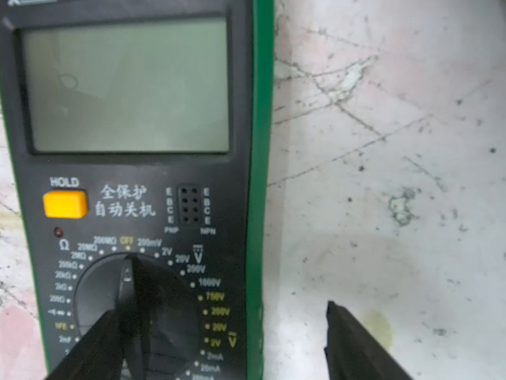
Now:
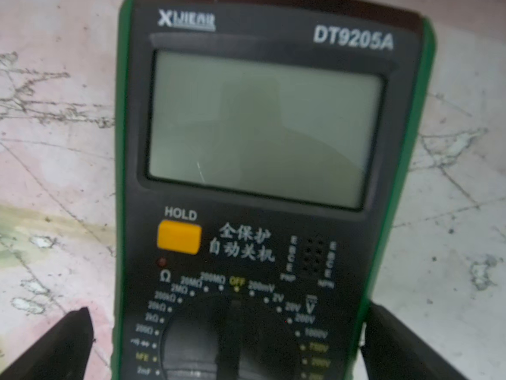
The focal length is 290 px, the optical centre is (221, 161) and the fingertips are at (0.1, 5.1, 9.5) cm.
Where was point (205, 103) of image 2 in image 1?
[70, 74]
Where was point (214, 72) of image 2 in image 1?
[72, 42]
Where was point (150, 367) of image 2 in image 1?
[70, 335]
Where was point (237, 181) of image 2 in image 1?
[111, 143]
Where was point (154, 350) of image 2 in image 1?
[69, 318]
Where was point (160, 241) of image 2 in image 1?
[50, 211]
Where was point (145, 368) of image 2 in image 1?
[66, 336]
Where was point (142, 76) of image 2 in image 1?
[8, 59]
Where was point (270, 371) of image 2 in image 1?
[177, 326]
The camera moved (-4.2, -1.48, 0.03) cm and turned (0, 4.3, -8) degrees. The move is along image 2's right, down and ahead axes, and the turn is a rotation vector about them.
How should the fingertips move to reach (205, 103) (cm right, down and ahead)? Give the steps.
In image 1: (70, 74)
Lens distortion: small
Corrected for the turn = (70, 74) rotated by (0, -4.3, 8) degrees = (56, 48)
Parallax in x = 56 − 205 = -149 px
Pixels from centre = 56 − 221 = -165 px
Depth = (focal length × move right − pixels from centre × move ahead) ÷ parallax = (290 × (-4.2) − (-165) × 0.03) ÷ (-149) = (-1218 − (-4.95)) ÷ (-149) = -1213.05 ÷ (-149) = 8.1 cm
Right of the camera = (x − centre x) × depth ÷ focal length = (205 − 221) × 8.1 ÷ 290 = -0.4 cm
Down from the camera = (y − centre y) × depth ÷ focal length = (103 − 161) × 8.1 ÷ 290 = -1.6 cm
From the fingertips = (right, down, depth) − fingertips = (-0.4, -1.6, 8.1) − (0.1, 5.1, 9.5) = (-0.5, -6.7, -1.4) cm
Would closing now pinch that exact spot? no
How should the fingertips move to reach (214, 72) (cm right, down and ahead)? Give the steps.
In image 1: (72, 42)
Lens distortion: small
Corrected for the turn = (72, 42) rotated by (0, -4.3, 8) degrees = (63, 15)
Parallax in x = 63 − 214 = -151 px
Pixels from centre = 63 − 221 = -158 px
Depth = (focal length × move right − pixels from centre × move ahead) ÷ parallax = (290 × (-4.2) − (-158) × 0.03) ÷ (-151) = (-1218 − (-4.74)) ÷ (-151) = -1213.26 ÷ (-151) = 8.0 cm
Right of the camera ≈ -0.2 cm
Down from the camera ≈ -2.3 cm
From the fingertips = (right, down, depth) − fingertips = (-0.2, -2.3, 8.0) − (0.1, 5.1, 9.5) = (-0.3, -7.4, -1.5) cm
Would closing now pinch that exact spot? no
